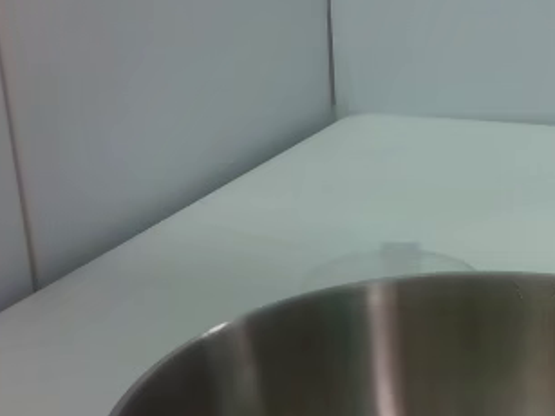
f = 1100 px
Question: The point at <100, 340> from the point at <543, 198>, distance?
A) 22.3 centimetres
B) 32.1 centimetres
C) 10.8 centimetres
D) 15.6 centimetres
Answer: B

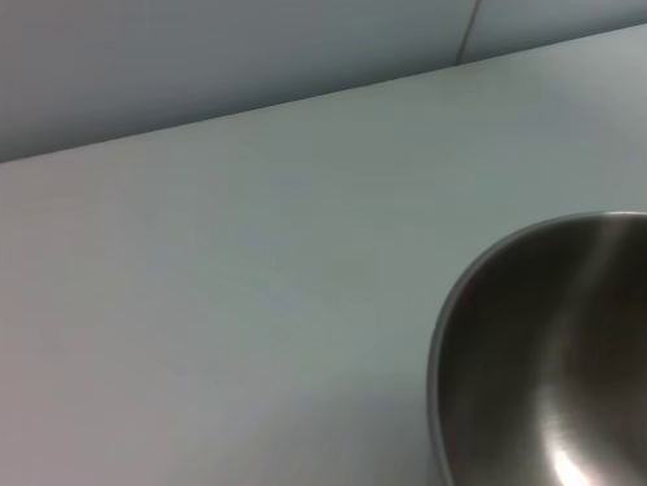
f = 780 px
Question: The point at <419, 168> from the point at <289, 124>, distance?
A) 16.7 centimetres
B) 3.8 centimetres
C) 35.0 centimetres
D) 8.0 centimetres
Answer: D

